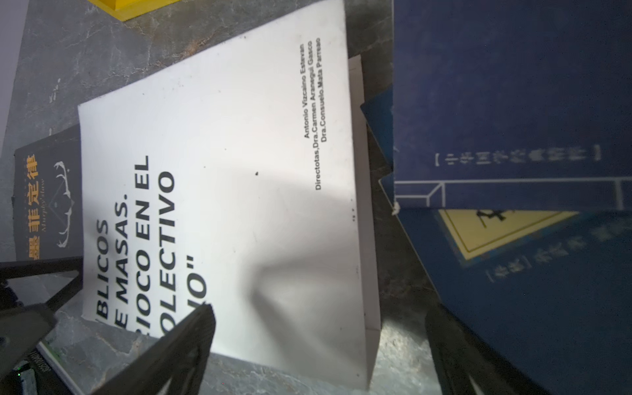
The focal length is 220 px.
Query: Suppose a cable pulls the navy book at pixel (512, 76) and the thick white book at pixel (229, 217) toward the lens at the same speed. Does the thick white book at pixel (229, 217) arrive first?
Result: No.
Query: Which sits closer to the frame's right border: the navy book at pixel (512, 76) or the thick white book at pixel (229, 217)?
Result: The navy book.
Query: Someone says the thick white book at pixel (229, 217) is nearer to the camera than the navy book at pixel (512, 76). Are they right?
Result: No.
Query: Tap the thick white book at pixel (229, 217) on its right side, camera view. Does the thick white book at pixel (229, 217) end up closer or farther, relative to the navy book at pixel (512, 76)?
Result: Farther.
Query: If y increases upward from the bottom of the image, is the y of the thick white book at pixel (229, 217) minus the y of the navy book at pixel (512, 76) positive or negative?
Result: Negative.
